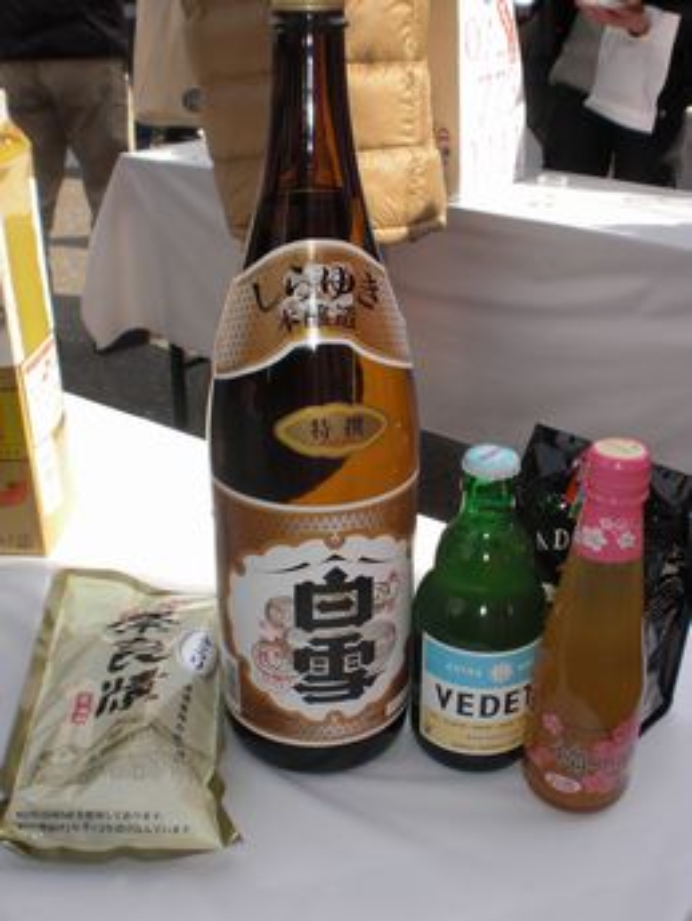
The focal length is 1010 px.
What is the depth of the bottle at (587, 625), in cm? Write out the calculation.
Edge pixels: (629, 439), (568, 811)
Actual size ≈ 18.8 cm
Size in pixels = √((629 − 568)² + (811 − 439)²) = 377 px
Distance = focal length × actual size / size in pixels = 1010 × 18.8 / 377 = 50.4 cm
